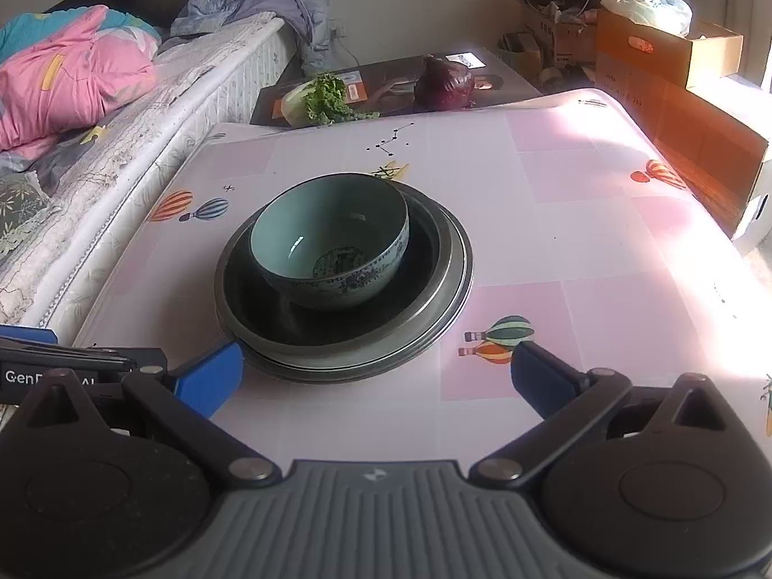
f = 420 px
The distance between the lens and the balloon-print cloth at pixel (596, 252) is 32.8 cm.
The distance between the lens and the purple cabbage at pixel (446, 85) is 61.7 cm.
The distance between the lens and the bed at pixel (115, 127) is 66.0 cm.
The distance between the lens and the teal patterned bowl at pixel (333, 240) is 34.4 cm.
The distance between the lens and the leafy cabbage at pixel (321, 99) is 64.2 cm.
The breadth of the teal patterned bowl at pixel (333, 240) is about 11.0 cm.
